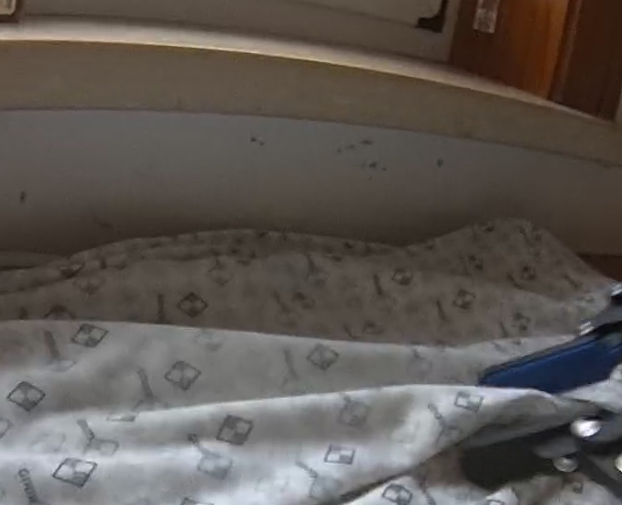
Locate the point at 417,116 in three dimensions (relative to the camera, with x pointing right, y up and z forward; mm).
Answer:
(55, 69, 343)

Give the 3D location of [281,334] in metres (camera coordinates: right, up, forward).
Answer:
(-0.012, -0.033, 0.282)

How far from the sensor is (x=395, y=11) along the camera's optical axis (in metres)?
0.474

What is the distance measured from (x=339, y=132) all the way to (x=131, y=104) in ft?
0.452

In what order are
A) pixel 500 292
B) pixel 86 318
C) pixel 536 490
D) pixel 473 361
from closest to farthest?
pixel 536 490
pixel 86 318
pixel 473 361
pixel 500 292

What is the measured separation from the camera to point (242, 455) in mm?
206

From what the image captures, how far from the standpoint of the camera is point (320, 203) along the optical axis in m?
0.385

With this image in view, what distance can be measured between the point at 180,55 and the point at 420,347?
155mm

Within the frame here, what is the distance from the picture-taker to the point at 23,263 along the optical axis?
0.283 meters

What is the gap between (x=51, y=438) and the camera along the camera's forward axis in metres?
0.187

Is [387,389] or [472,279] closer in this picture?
[387,389]

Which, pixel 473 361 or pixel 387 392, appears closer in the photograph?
pixel 387 392

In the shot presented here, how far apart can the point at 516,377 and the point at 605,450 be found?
0.067 meters

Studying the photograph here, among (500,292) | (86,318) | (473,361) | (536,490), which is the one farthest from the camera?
(500,292)

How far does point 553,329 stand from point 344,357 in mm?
141

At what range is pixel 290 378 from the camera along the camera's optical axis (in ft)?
0.819

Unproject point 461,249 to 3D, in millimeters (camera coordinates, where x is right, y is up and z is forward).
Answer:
(87, 3, 393)

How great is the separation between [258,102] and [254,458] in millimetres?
156

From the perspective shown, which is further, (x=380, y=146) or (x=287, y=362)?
(x=380, y=146)

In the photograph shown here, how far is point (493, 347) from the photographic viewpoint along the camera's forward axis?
0.308 metres

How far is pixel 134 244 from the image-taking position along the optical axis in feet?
0.971

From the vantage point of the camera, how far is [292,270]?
31.3 centimetres

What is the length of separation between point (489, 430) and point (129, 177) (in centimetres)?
20.0
